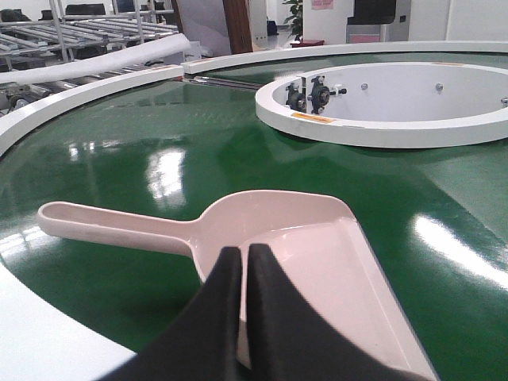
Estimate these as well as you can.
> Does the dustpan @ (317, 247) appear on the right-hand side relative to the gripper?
yes
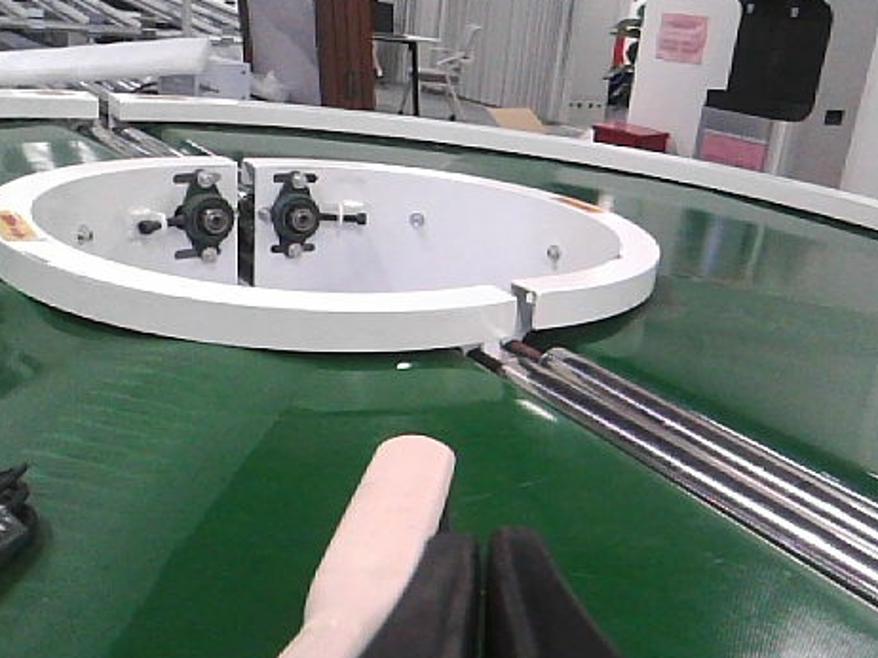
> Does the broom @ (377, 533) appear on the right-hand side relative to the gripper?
no
